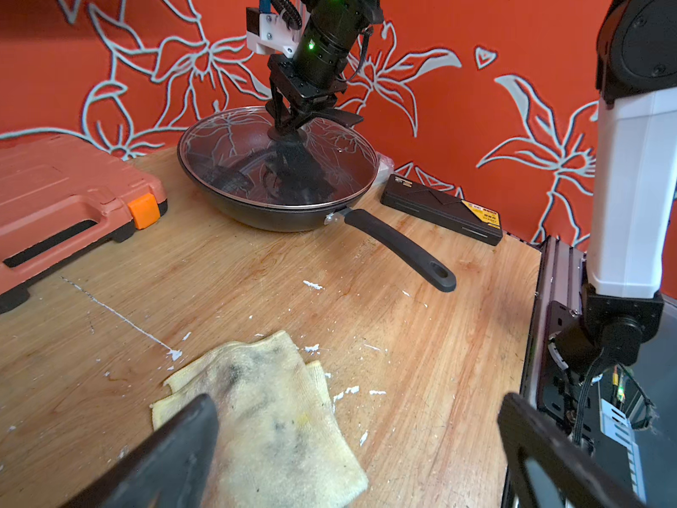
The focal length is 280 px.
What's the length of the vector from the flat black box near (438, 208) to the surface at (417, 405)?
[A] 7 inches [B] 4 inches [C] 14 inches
[C]

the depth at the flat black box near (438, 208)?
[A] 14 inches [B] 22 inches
[B]

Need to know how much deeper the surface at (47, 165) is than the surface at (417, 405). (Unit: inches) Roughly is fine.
3 inches.

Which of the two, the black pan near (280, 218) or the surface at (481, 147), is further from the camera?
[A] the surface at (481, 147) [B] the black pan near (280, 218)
[A]

